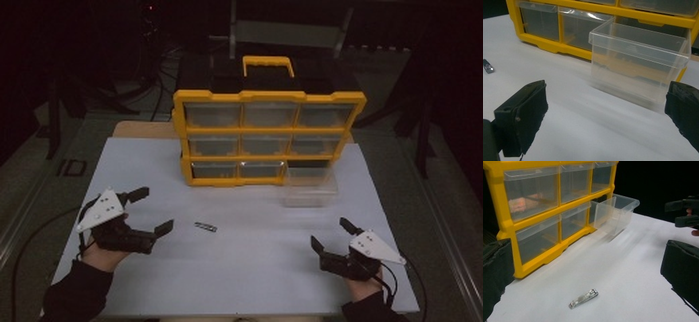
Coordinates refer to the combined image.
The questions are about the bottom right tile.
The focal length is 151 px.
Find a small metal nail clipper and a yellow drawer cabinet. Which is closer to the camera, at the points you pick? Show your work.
Small metal nail clipper: pixel (583, 298), depth ≈ 27.1 cm
Yellow drawer cabinet: pixel (504, 221), depth ≈ 23.0 cm
Depths: 23.0 < 27.1
Closer to the camera: yellow drawer cabinet
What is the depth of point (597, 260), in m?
0.37
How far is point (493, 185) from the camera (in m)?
0.20
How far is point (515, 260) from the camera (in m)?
0.27
